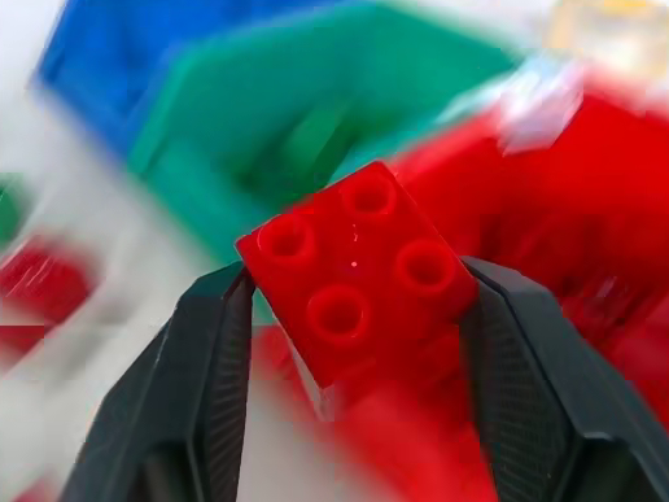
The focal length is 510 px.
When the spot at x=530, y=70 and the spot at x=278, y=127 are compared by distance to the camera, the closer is the spot at x=530, y=70.
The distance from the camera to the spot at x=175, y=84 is 0.222 m.
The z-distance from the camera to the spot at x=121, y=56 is 0.326 m.
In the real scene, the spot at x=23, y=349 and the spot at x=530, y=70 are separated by 0.257 m, point to point.
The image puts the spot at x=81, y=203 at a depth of 0.286 m.
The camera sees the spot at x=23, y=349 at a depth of 0.217 m.
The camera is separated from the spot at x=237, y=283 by 0.087 m.
